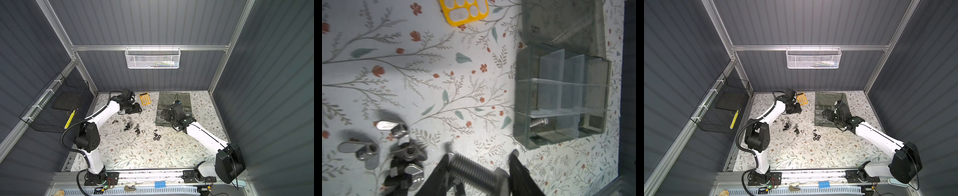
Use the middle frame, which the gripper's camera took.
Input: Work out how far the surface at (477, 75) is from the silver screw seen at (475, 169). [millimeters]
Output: Approx. 163 mm
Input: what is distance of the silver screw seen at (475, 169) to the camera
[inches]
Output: Approx. 3.5 in
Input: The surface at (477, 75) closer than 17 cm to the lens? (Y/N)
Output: N
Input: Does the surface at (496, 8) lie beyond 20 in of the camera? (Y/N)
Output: N
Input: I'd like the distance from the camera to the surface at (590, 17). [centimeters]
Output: Approx. 34.0 cm
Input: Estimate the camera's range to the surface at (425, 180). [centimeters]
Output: Approx. 19.8 cm
